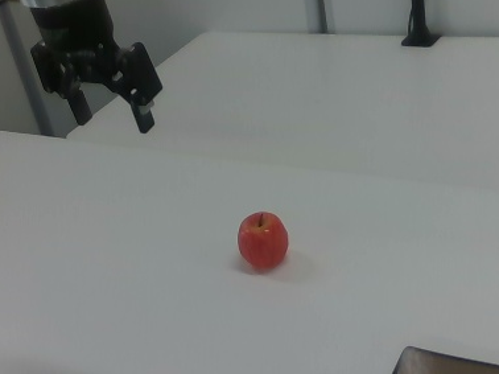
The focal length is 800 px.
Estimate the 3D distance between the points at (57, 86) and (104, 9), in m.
0.130
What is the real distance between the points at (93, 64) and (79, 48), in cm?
3.1
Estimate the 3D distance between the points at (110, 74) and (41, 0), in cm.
11.0
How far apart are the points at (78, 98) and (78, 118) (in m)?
0.023
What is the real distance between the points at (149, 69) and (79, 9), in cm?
9.5
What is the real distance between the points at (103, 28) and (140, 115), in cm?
10.5
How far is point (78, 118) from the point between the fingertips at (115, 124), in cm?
4.6
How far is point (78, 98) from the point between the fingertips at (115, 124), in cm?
5.3
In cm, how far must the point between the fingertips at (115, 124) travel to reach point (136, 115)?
5.4
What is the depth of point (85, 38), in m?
0.822
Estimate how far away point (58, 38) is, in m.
0.821
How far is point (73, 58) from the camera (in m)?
0.869
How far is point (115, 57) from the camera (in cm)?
84.7
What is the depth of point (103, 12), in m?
0.830
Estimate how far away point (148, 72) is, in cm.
85.1
